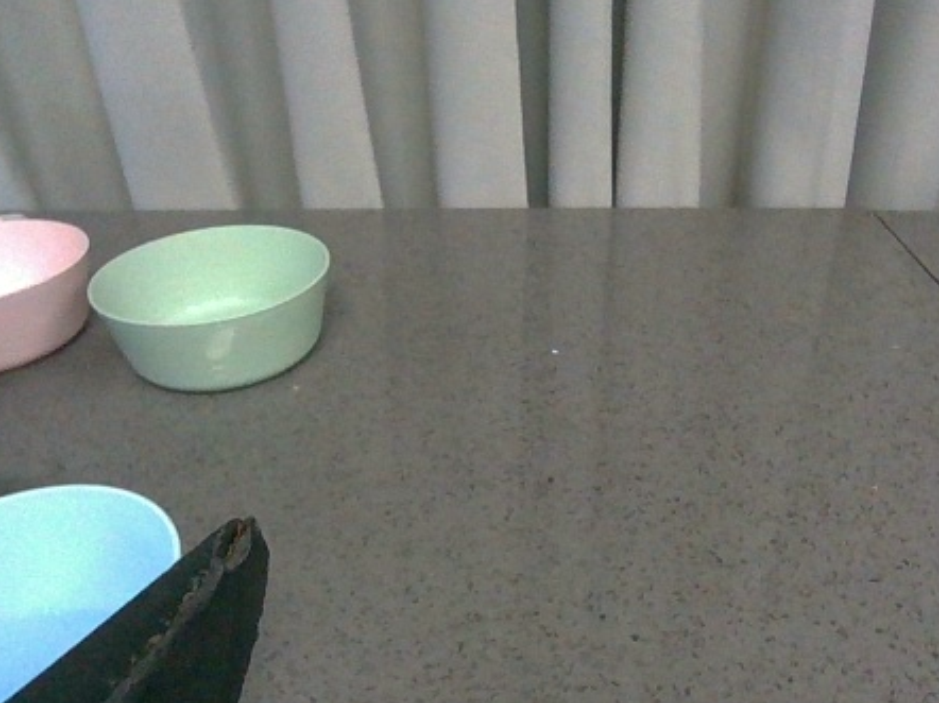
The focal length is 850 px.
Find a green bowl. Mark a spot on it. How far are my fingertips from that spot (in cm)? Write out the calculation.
Where the fingertips would meet: at (581, 535), depth ≈ 10.0 cm
Green bowl: at (185, 336), depth ≈ 38.3 cm
Forward = object depth - fingertip depth = 38.3 - 10.0 = 28.3 cm
Right of the fingertips ≈ -15.7 cm
Down from the fingertips ≈ -2.7 cm
Distance = √(forward² + right² + down²) = √(28.3² + (-15.7)² + (-2.7)²) = 32.5 cm
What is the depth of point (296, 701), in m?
0.261
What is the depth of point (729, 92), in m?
0.610
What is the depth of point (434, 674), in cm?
26.9
